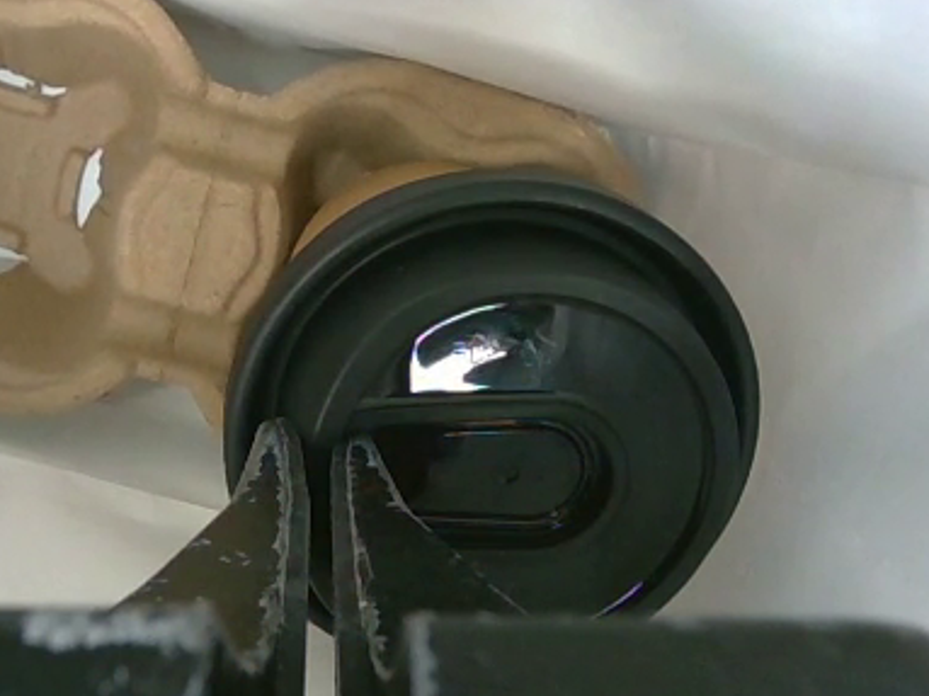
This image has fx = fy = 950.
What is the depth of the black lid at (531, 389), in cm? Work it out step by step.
Real size: about 8.0 cm
Endpoints: (232, 379), (756, 398)
Size in the image = sqrt((756 - 232)^2 + (398 - 379)^2) = 524 px
Distance = focal length * real size / size in the image = 950 * 8.0 / 524 = 14.5 cm
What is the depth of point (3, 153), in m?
0.251
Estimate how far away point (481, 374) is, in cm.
13.8
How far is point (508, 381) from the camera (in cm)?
13.9
